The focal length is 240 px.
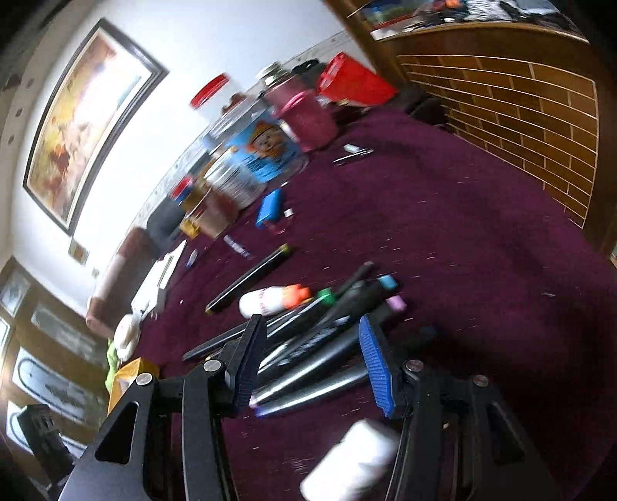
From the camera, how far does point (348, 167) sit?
30.2cm

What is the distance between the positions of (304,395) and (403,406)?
4.18 inches

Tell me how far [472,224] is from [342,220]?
0.14 metres

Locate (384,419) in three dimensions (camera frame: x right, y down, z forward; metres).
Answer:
(0.046, 0.099, 0.118)

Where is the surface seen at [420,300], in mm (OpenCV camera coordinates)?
(77, 28, 150)

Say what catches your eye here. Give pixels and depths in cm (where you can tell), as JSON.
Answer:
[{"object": "cabinet", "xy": [521, 127]}, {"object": "markers", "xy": [332, 320], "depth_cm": 16.9}]

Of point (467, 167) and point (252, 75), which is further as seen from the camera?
point (252, 75)

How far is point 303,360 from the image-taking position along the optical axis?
16.4cm

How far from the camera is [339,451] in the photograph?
0.321ft

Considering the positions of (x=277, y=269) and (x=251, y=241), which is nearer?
(x=277, y=269)

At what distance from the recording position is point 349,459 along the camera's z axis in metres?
0.09

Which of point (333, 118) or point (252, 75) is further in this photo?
point (252, 75)

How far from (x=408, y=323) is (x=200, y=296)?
331 millimetres

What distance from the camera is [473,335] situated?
0.374 feet

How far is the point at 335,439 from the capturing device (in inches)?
4.92

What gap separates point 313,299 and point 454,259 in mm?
112

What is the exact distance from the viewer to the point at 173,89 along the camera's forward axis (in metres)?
1.09

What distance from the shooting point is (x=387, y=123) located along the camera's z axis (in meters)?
0.29
